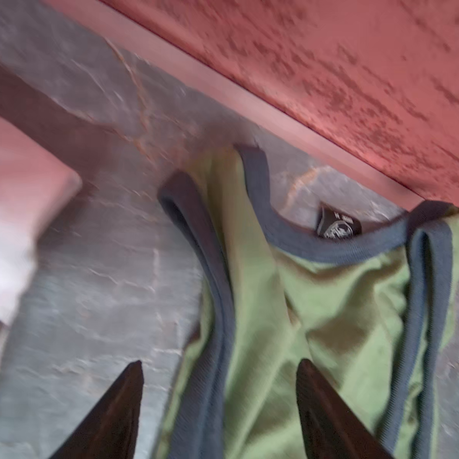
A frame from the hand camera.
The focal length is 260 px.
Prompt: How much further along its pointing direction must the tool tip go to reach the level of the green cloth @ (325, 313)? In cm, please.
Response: 7.7 cm

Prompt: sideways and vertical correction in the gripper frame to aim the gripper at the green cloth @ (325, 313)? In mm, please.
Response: 78 mm to the right, then 46 mm down

